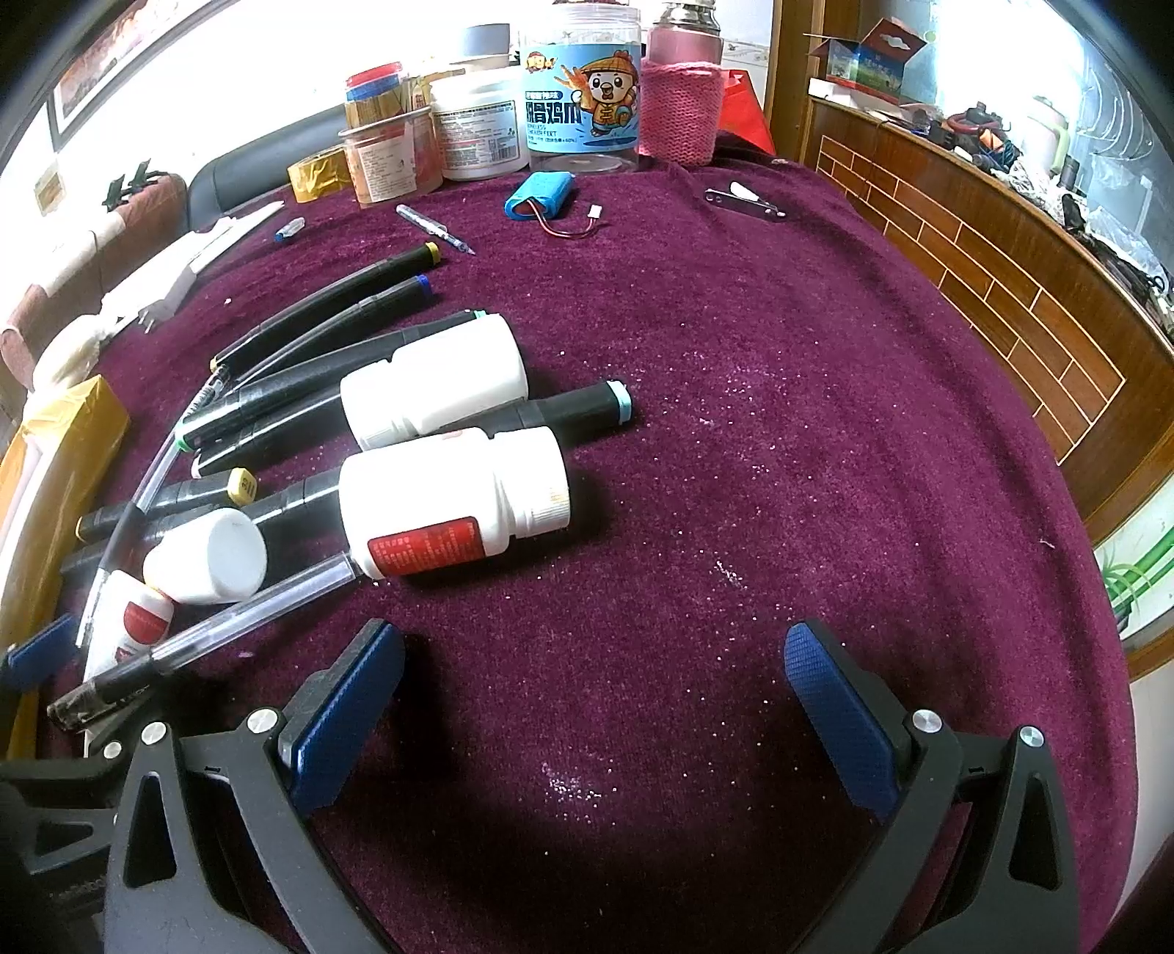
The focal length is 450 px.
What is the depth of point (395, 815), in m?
0.085
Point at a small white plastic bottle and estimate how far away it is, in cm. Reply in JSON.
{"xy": [422, 505], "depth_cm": 10.0}
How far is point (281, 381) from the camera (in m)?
0.142
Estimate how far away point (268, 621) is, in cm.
10.4
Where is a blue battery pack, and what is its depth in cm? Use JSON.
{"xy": [548, 190], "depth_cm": 25.0}
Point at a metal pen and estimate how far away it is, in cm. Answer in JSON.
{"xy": [413, 216], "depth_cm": 26.5}
